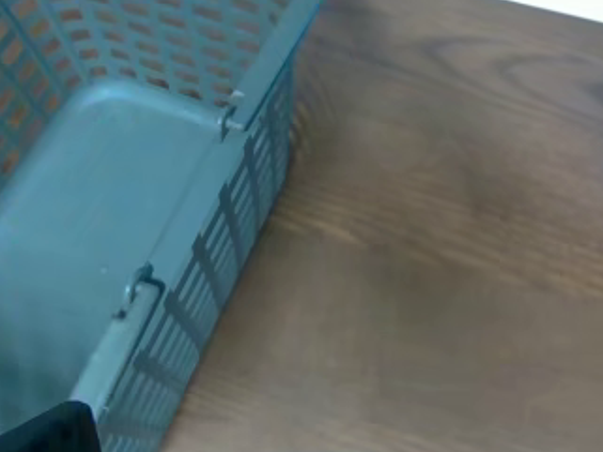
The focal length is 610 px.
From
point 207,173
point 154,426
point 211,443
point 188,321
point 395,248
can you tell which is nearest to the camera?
point 207,173

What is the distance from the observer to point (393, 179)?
61.6 centimetres

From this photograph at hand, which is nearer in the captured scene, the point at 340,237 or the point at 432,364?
the point at 432,364

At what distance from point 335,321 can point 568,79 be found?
1.246ft

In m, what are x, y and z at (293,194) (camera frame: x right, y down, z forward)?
(-0.006, -0.032, 0.615)

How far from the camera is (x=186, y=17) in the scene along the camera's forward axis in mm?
504

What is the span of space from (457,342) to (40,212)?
1.316 ft

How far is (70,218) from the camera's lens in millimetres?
593

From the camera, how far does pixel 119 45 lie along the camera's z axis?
0.580m

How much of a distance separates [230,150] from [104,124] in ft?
1.138

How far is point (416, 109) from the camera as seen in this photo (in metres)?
0.648

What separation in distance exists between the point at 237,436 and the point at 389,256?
210 mm

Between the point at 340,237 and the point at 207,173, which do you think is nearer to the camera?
the point at 207,173

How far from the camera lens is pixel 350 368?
544 mm

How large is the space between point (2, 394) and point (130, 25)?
0.326 m

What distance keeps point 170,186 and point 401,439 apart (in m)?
0.314

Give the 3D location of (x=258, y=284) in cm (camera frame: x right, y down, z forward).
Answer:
(-3.8, 5.4, 58.0)

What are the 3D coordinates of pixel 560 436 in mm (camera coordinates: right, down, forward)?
(226, 184, 508)

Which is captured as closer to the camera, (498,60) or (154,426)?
(154,426)

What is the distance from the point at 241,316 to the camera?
0.569 m

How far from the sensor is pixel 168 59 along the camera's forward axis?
56.7cm

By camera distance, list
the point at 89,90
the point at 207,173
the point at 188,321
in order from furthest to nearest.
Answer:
the point at 89,90 > the point at 188,321 > the point at 207,173

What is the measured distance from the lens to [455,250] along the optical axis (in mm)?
581
